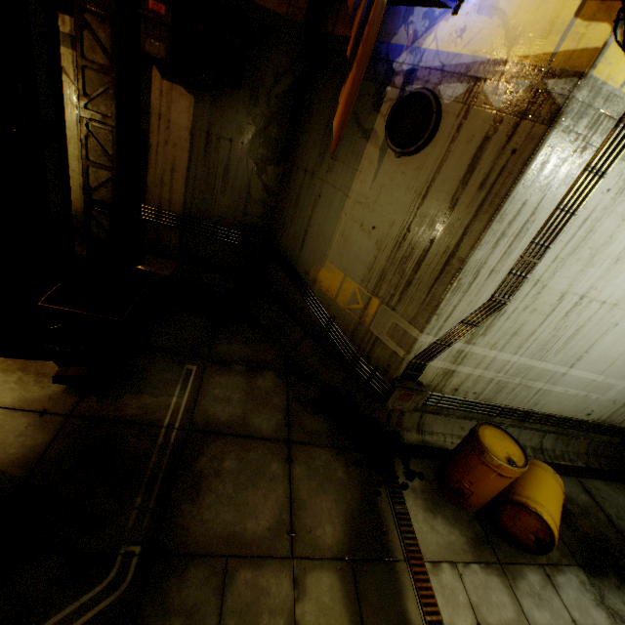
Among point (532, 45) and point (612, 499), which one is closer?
point (532, 45)

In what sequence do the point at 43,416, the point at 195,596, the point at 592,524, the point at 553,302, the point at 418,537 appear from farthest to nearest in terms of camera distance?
the point at 592,524 > the point at 553,302 > the point at 418,537 > the point at 43,416 > the point at 195,596

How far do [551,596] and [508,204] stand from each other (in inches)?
205

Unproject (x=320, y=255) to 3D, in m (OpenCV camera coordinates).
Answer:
(0.16, -1.10, 6.04)

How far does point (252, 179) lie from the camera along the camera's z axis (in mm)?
6531

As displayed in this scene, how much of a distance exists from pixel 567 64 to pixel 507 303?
274cm

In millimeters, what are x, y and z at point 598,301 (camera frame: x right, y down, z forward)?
(4281, -168, 4684)

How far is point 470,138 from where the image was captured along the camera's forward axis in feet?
12.8

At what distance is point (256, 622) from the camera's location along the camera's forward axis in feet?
10.1

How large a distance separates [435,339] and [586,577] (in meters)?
4.09

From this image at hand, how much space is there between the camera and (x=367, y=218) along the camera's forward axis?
5148mm

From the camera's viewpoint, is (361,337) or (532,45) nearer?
(532,45)

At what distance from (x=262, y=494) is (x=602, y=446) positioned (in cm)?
772

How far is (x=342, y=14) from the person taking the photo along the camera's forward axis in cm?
496

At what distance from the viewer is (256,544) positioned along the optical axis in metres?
3.61

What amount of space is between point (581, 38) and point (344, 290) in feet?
13.4

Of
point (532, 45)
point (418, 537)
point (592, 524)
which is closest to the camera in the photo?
point (532, 45)

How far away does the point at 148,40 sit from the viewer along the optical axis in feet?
16.2

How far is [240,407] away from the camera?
16.7ft

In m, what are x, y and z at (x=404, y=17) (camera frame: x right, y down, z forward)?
(1.26, -4.03, 4.27)

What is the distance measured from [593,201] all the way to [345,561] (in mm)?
5294

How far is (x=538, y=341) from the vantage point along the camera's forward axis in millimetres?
5039

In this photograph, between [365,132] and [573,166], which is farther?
[365,132]
